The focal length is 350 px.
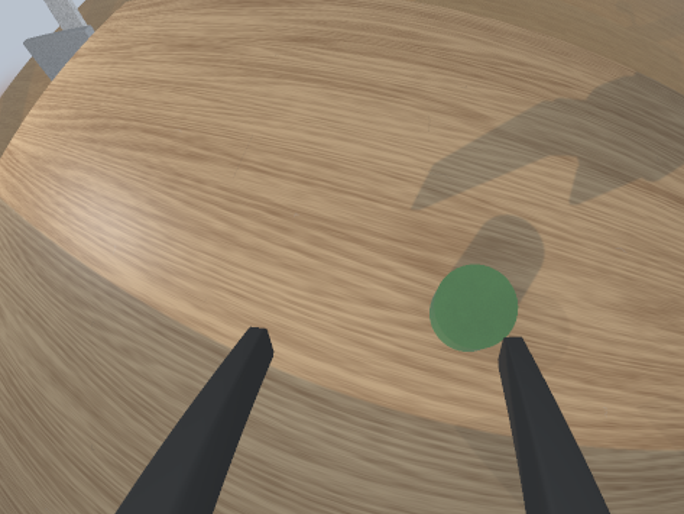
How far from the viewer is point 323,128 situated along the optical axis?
0.732 feet

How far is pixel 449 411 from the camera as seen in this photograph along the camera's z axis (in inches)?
6.21

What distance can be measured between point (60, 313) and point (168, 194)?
12.8 cm

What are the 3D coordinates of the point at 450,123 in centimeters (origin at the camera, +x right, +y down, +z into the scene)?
(7.0, -8.8, 21.2)

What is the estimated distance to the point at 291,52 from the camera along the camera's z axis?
256 millimetres

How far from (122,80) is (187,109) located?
0.411 ft

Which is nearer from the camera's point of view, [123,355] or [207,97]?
[123,355]

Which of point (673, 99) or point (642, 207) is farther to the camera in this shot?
point (673, 99)

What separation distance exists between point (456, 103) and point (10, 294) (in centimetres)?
40.8

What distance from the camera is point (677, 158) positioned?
181mm

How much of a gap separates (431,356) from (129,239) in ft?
0.68

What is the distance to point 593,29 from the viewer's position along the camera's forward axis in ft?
4.84

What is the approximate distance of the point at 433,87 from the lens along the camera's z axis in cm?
22.5

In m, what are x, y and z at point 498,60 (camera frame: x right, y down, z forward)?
(0.121, -0.158, 0.229)

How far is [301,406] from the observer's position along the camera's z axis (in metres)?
0.17

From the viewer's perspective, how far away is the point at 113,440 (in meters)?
0.17
